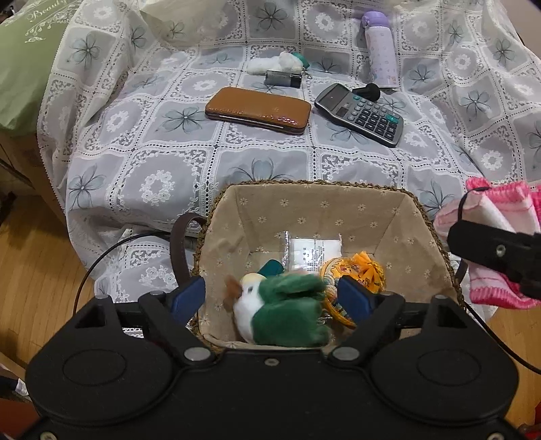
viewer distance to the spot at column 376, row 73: 0.45 meters
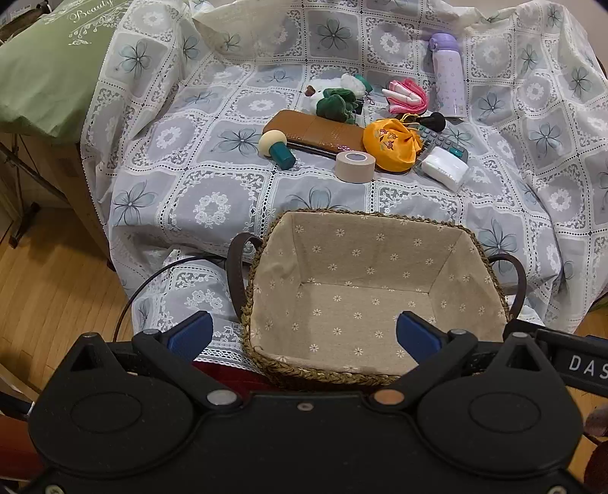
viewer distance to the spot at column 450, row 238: 0.31 meters
